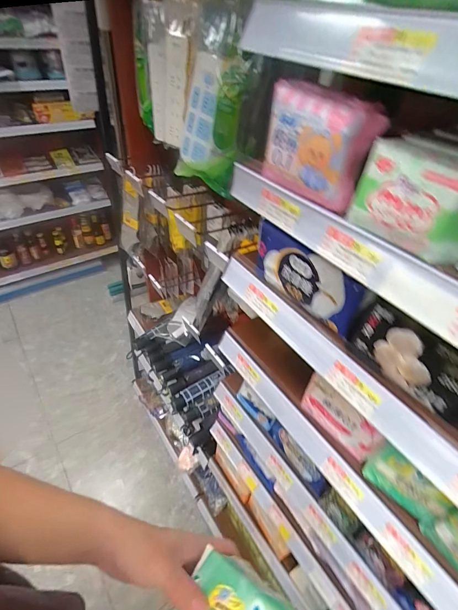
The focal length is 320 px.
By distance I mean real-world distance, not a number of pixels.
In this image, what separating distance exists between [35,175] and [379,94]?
2.629 m

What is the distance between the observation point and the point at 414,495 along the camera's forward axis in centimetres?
40.1

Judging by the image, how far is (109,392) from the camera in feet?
6.161

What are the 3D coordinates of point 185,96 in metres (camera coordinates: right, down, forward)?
(-0.083, -0.393, 0.600)

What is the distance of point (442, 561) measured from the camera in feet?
1.260

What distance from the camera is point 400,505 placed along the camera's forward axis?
0.421 m

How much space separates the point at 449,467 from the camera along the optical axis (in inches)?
12.25

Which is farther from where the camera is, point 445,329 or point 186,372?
point 186,372

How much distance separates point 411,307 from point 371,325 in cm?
6.6

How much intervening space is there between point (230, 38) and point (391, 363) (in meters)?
0.522

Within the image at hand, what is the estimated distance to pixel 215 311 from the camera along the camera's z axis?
3.032 feet

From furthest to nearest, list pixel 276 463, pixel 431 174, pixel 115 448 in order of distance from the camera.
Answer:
pixel 115 448 > pixel 276 463 > pixel 431 174

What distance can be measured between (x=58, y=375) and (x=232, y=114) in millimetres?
1938

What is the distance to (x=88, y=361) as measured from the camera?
2055 mm

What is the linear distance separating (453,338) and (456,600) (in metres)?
0.346

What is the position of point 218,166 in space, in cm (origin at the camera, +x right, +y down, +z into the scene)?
(-2.1, -26.7, 61.7)

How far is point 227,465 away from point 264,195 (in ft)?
3.060

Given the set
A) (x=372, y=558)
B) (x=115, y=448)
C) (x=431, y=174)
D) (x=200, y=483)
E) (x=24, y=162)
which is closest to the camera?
(x=431, y=174)

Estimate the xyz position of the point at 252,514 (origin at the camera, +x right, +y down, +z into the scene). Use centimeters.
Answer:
(7.2, 64.0, 97.2)

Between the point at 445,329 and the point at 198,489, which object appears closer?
the point at 445,329

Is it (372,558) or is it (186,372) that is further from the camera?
(186,372)

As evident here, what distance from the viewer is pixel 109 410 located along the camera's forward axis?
70.09 inches

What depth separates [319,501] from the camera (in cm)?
57.7
